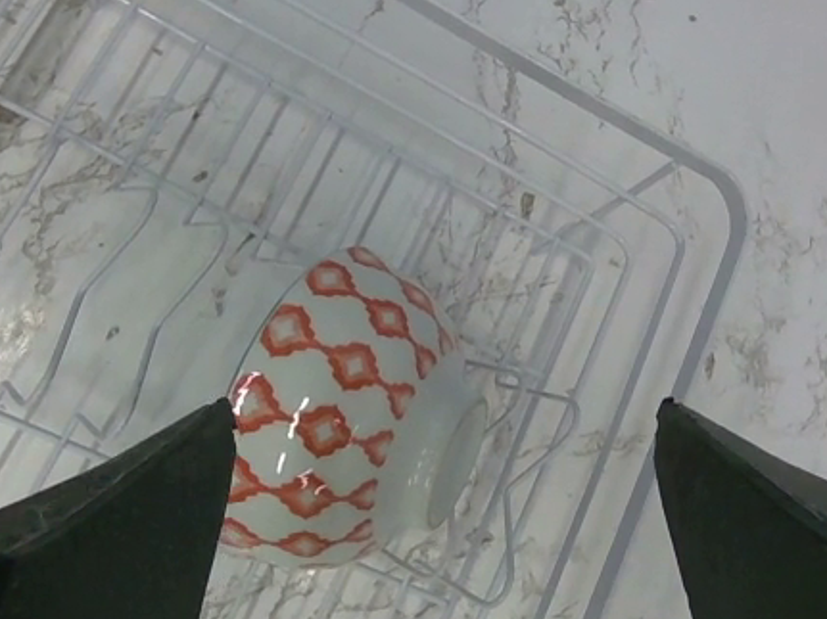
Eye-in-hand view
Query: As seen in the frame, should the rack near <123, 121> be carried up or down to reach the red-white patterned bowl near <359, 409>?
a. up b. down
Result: b
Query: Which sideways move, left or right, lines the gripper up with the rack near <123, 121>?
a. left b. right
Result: a
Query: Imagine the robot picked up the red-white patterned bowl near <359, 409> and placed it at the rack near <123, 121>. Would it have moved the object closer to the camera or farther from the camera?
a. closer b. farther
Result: b
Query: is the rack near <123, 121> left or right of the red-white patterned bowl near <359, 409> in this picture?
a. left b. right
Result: a
